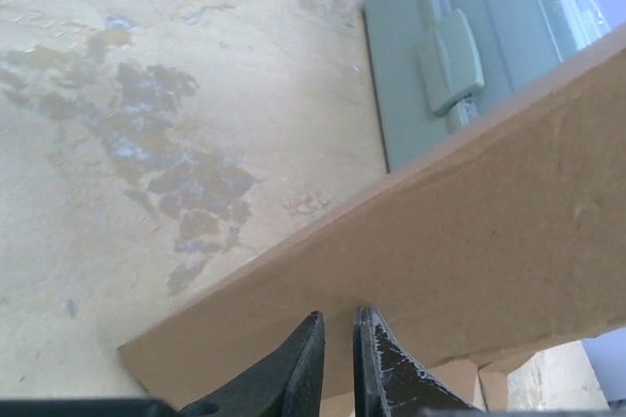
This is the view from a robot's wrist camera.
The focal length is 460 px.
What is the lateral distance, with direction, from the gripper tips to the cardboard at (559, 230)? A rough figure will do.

Right: 2 in.

